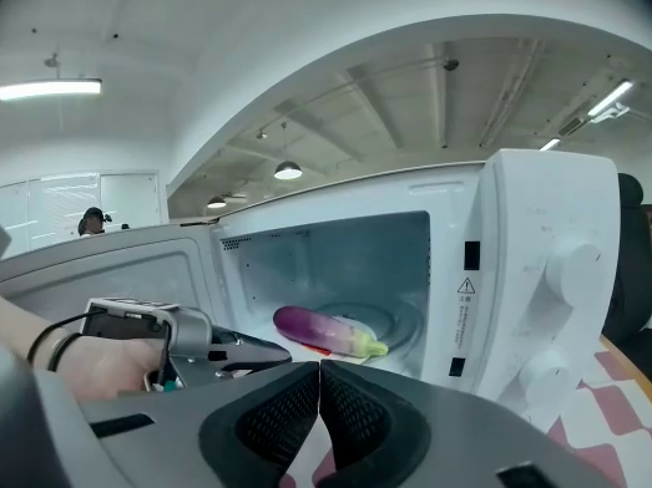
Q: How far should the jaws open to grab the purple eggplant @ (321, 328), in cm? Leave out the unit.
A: 3.9
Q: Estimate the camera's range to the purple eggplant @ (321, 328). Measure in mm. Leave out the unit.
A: 230
